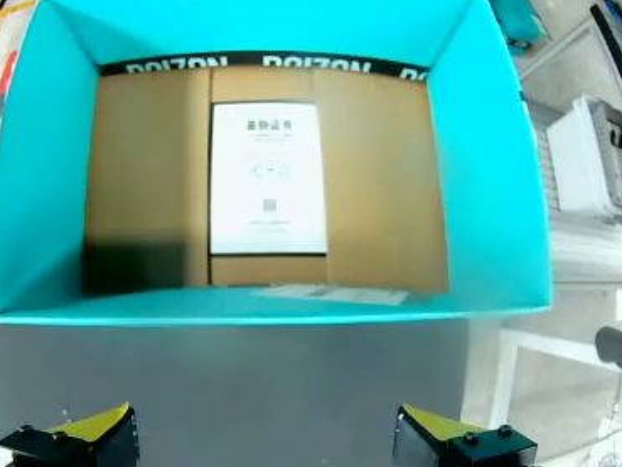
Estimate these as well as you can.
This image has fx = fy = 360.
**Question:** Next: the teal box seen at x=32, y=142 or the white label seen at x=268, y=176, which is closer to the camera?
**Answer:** The teal box.

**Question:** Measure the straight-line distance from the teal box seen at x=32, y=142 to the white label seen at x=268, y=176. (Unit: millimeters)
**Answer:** Straight line: 230 mm.

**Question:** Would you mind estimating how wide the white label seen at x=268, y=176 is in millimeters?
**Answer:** Close to 115 mm.

